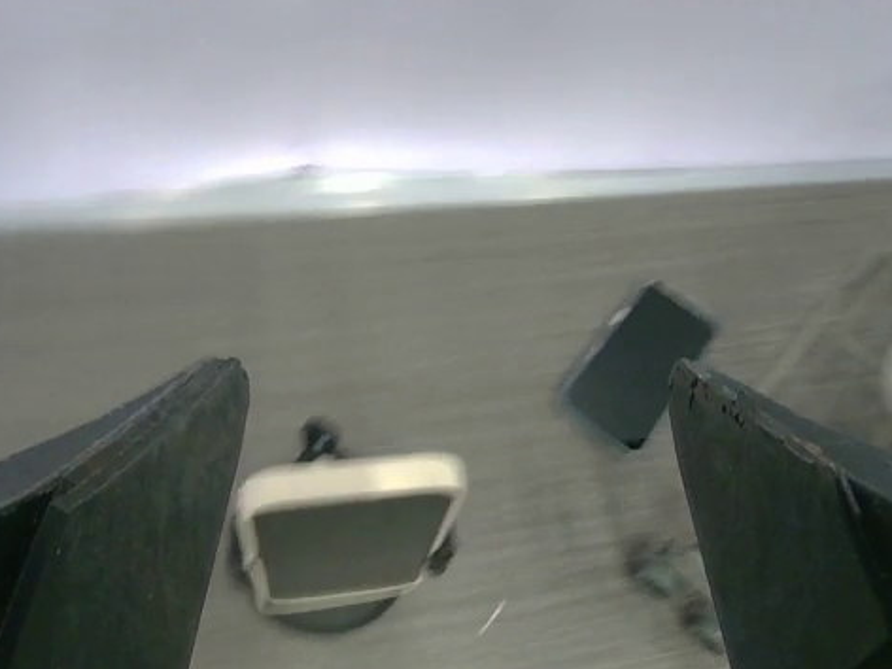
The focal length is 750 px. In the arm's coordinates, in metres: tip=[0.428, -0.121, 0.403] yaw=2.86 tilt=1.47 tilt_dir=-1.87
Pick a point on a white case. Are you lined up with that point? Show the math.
White case: pixel (350, 530)
Where the gripper would land, going straight down: (379, 647)
Gap right in the image ≈ -0.021 m
Gap up in the image ≈ 0.007 m
Image right, in the arm's axes = (cos(yaw), sin(yaw)) = (cos(2.86), sin(2.86)) = (-0.961, 0.278)
Image up, in the arm's axes = (-sin(yaw), cos(yaw)) = (-0.278, -0.961)
Move = gap right * image right + gap up * image up = -0.021 * (-0.961, 0.278) + 0.007 * (-0.278, -0.961) = (0.018, -0.013) m
New position = tip + move = (0.428, -0.121) + (0.018, -0.013) = (0.446, -0.134) m
Distance to move = sqrt(0.018^2 + (-0.013)^2) = 0.022 m
Lined up (within 0.02 m)? 0.022 >= 0.02, so no
